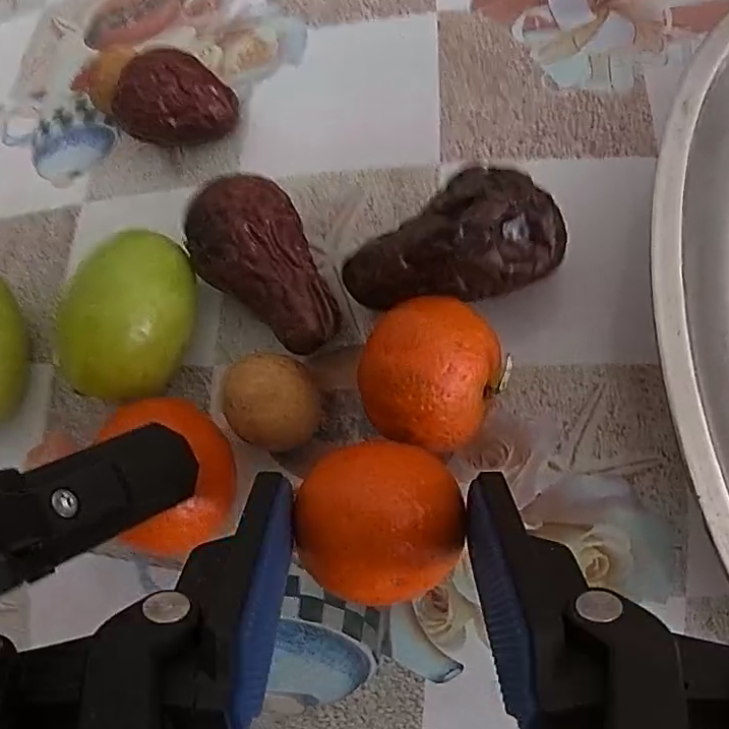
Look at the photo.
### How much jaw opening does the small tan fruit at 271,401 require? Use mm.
That'd be about 25 millimetres.

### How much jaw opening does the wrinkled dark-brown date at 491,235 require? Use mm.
That'd be about 25 millimetres.

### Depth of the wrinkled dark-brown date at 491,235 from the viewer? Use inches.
The wrinkled dark-brown date at 491,235 sits about 5.3 inches away.

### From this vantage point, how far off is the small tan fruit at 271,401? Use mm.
The camera is 148 millimetres from the small tan fruit at 271,401.

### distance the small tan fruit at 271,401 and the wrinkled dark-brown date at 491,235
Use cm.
6.4 centimetres

